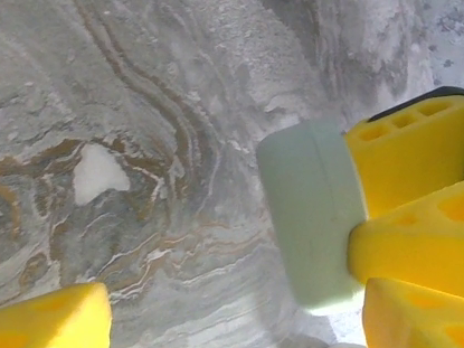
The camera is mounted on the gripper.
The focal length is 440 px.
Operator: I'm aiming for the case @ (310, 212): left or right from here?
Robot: Right
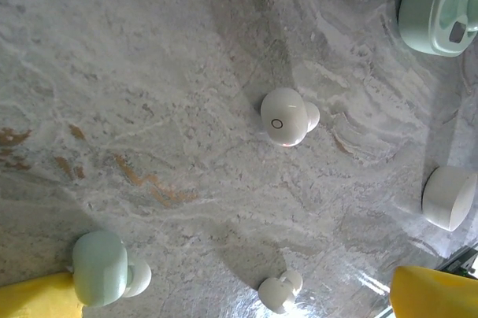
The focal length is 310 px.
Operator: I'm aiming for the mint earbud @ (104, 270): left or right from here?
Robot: Left
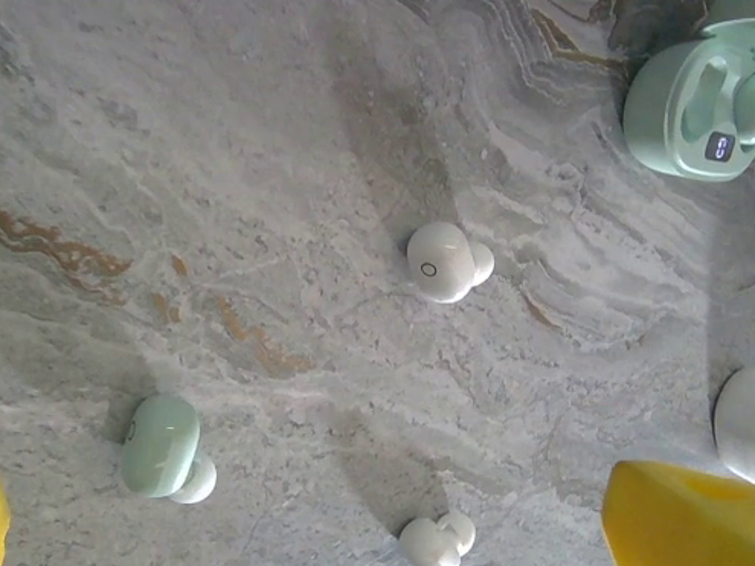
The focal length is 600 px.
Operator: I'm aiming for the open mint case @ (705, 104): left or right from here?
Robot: Right
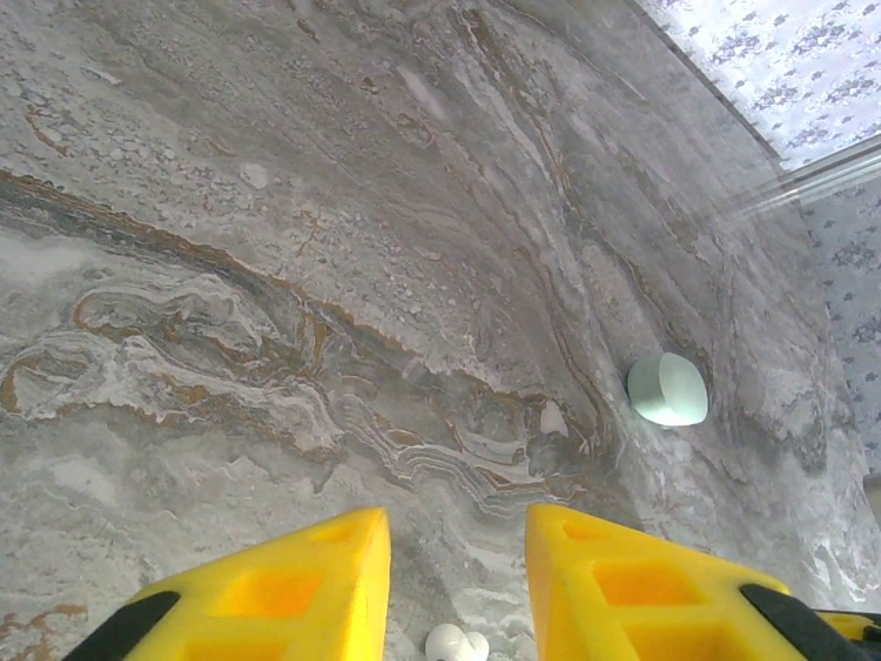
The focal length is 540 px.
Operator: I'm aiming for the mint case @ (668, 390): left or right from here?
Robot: Right
